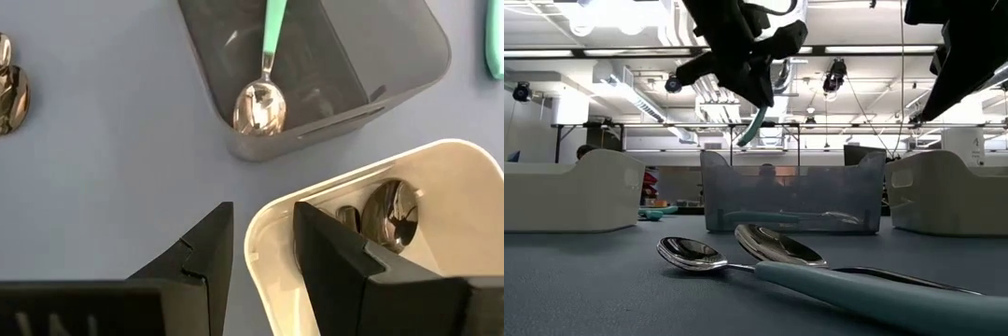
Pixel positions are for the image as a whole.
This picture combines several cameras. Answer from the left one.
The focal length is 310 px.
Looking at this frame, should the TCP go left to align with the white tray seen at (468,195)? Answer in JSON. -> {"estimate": false}
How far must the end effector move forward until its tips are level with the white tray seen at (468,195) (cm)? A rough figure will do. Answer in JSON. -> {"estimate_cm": 6}
